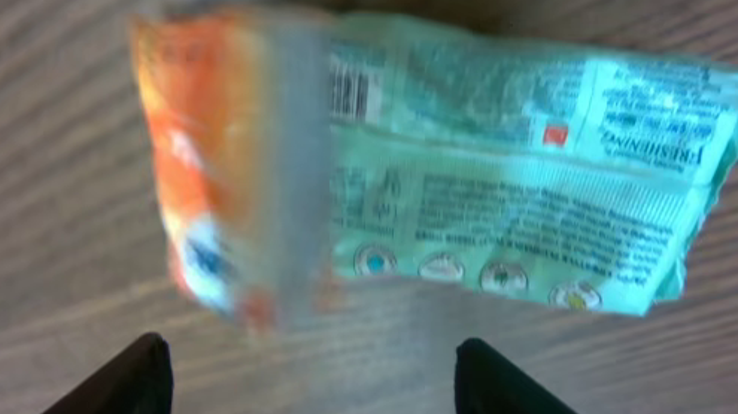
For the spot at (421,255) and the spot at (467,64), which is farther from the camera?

the spot at (421,255)

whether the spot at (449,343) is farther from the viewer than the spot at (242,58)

yes

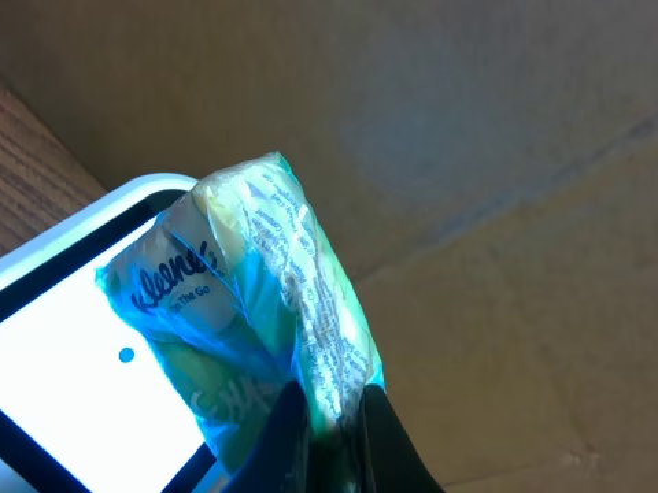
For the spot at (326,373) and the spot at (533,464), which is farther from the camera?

the spot at (533,464)

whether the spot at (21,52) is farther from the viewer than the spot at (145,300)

yes

